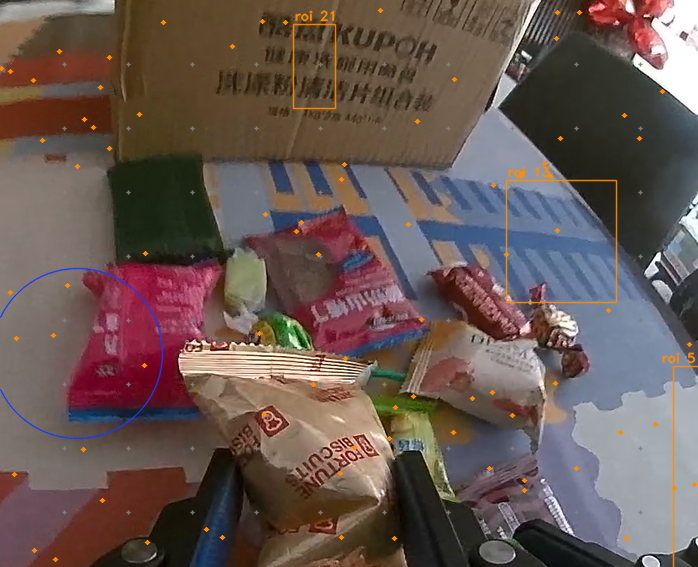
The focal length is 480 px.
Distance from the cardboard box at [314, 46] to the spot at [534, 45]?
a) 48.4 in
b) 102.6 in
b

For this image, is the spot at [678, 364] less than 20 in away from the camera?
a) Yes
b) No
a

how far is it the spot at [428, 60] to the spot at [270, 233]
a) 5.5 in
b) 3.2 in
a

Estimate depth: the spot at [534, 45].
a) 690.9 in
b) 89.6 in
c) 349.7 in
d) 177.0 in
b

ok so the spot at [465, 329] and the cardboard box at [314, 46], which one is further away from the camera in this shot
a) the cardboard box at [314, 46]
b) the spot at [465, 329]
a

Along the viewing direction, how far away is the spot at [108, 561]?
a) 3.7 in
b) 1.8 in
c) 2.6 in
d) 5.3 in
c

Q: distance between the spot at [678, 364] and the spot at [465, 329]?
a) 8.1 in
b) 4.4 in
a

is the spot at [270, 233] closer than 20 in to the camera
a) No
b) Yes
b

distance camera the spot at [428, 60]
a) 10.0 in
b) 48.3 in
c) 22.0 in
a

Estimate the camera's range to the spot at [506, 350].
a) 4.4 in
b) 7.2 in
b

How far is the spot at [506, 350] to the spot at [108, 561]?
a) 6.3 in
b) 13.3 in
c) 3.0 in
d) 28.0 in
a

